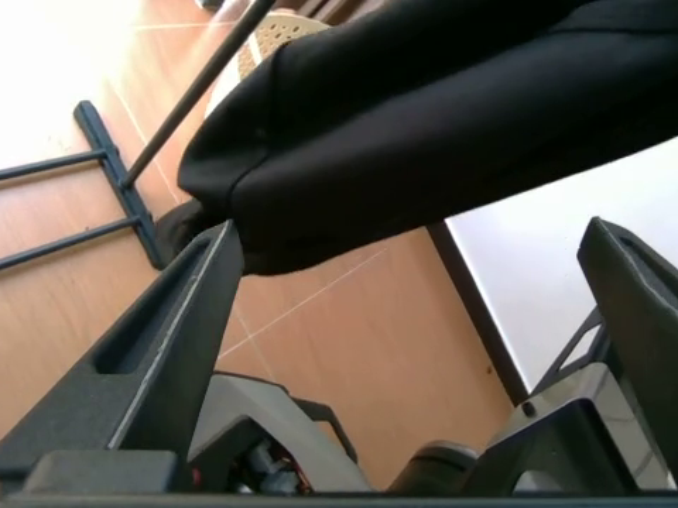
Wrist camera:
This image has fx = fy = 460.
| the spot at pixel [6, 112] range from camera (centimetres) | 97 |
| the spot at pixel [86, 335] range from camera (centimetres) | 94 |
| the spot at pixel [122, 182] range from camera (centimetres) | 101 |
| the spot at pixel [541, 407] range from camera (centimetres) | 38 |
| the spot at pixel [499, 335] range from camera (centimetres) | 163 |
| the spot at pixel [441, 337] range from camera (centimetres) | 157 |
